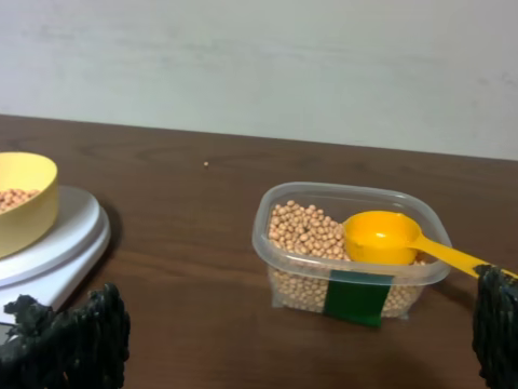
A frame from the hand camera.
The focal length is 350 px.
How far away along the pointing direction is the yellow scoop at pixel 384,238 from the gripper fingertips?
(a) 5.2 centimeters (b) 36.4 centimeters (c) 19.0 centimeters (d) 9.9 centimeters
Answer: (c)
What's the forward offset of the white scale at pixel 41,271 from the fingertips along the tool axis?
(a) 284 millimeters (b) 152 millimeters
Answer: (b)
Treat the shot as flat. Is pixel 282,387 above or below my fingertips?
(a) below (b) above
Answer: (a)
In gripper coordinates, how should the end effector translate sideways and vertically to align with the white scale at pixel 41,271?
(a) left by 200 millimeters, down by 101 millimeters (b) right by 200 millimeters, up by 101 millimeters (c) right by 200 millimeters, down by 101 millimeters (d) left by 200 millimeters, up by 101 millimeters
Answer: (a)
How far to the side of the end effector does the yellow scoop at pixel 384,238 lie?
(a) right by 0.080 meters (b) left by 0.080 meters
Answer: (a)
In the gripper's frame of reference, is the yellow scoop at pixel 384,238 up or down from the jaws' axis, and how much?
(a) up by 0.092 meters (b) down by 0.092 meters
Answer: (b)
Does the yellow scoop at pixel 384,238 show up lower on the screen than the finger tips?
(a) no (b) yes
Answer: (a)
